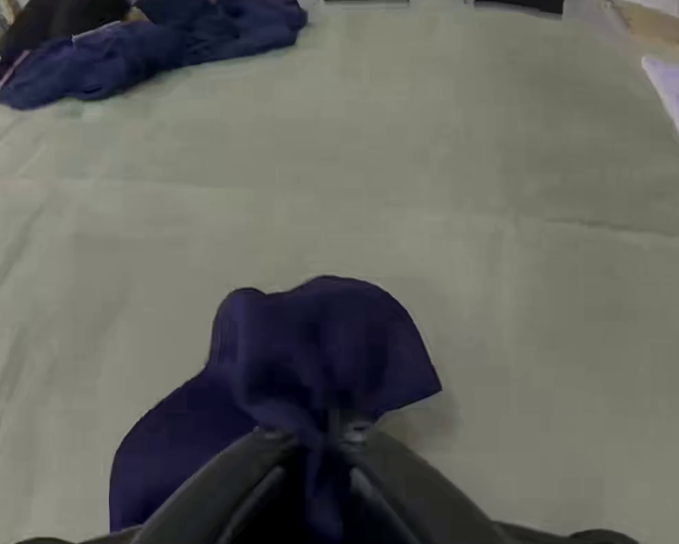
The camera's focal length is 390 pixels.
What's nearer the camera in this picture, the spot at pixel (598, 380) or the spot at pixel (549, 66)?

The spot at pixel (598, 380)

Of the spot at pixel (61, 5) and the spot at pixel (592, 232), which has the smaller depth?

The spot at pixel (592, 232)

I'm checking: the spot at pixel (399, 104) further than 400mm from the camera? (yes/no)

No

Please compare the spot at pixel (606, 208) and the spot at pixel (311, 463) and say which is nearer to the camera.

The spot at pixel (311, 463)

